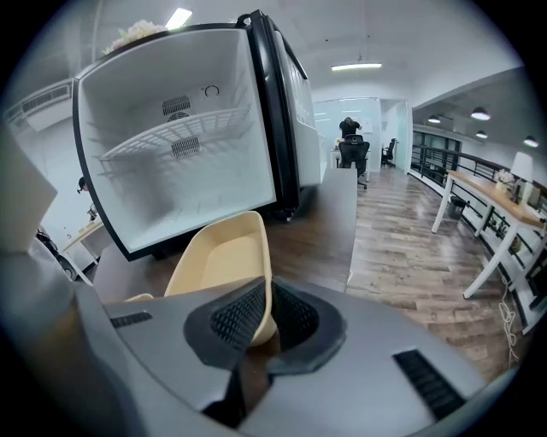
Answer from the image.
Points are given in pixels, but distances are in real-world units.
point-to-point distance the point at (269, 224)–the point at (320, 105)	187.6 in
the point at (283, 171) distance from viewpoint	10.4 in
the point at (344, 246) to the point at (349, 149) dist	93.5 in
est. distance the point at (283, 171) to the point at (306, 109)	13.3 in
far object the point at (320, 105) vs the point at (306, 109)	the point at (320, 105)
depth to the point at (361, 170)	80.4 in
